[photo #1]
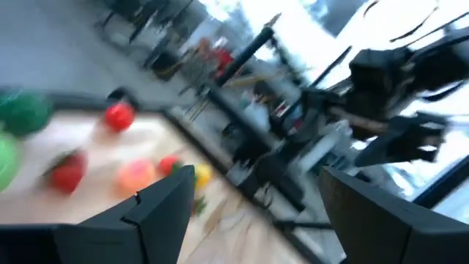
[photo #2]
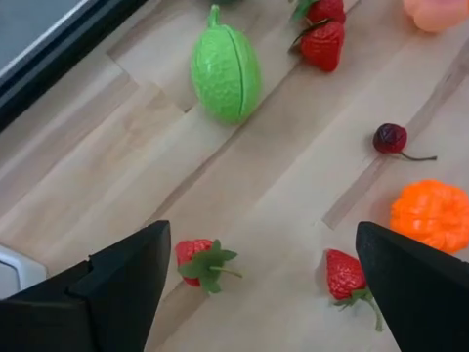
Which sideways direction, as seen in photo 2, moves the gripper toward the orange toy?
right
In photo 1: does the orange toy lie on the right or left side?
left
